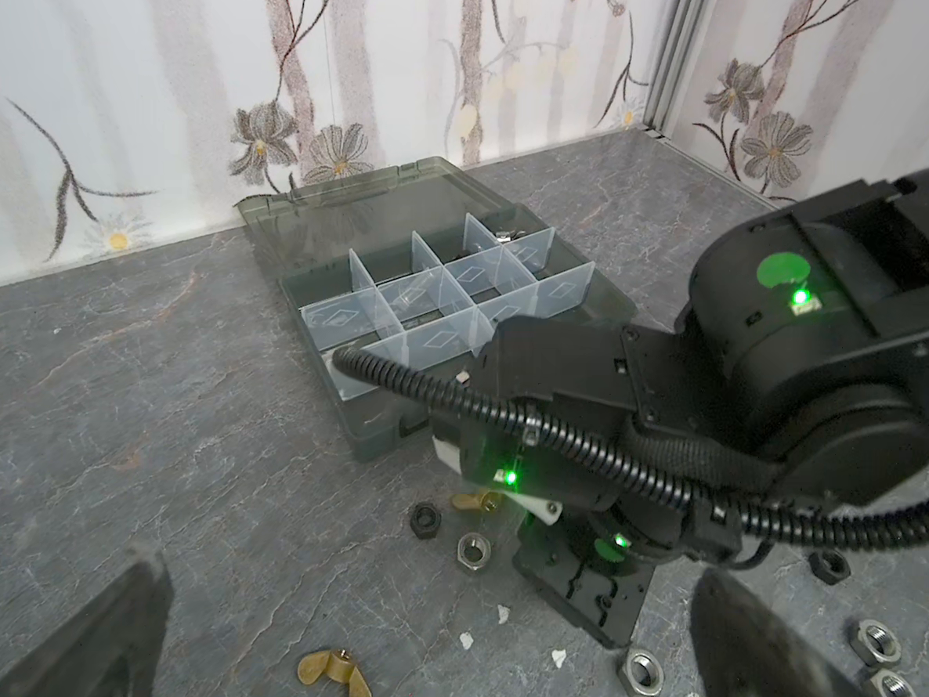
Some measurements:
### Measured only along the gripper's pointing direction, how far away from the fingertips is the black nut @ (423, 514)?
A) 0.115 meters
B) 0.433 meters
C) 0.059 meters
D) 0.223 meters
D) 0.223 meters

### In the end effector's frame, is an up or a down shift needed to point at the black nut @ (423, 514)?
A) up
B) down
B) down

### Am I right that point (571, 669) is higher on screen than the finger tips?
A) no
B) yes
A) no

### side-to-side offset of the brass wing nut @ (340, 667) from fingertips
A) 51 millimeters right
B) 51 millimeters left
B) 51 millimeters left

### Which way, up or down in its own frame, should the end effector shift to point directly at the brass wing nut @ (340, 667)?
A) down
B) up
A) down

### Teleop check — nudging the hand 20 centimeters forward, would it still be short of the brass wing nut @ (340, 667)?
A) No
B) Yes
A) No

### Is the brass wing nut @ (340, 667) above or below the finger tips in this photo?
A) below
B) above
A) below

